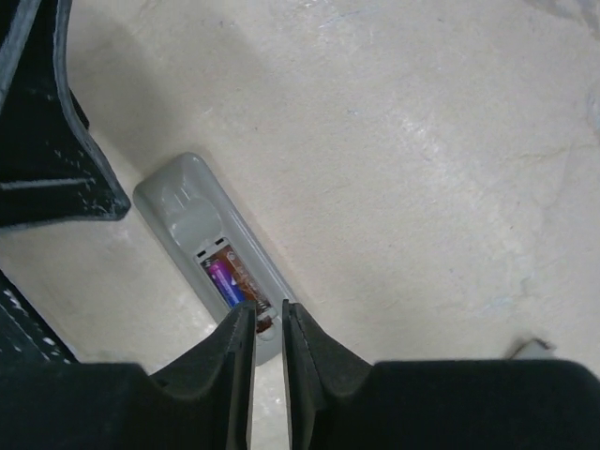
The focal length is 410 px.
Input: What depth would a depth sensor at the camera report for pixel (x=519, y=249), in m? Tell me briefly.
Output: I'd say 0.265 metres.
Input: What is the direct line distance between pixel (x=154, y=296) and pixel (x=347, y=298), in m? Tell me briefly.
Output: I'd say 0.124 metres.
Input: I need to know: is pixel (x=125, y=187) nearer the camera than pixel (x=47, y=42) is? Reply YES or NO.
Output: NO
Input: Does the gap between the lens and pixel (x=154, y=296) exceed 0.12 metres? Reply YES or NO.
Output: YES
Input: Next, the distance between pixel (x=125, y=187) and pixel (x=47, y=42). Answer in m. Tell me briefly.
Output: That's roughly 0.142 metres.
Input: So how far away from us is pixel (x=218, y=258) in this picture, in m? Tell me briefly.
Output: I'd estimate 0.235 metres.
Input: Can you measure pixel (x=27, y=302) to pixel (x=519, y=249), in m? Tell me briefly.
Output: I'd say 0.320 metres.
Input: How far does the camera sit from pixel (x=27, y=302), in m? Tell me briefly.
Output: Around 0.254 metres.
